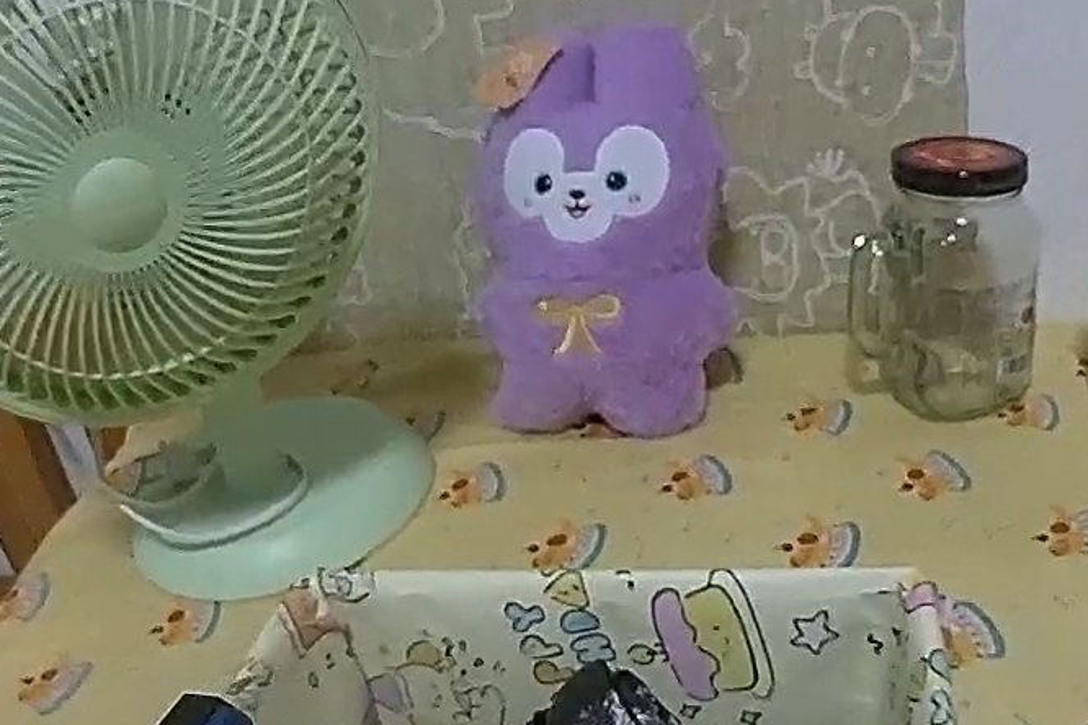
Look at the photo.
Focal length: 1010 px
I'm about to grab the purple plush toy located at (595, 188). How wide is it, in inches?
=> 4.8
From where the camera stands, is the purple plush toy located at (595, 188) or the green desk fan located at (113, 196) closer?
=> green desk fan
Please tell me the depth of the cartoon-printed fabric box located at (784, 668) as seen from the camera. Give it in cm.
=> 29.3
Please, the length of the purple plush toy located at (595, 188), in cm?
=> 22.3
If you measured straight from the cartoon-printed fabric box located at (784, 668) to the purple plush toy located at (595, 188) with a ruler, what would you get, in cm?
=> 30.1
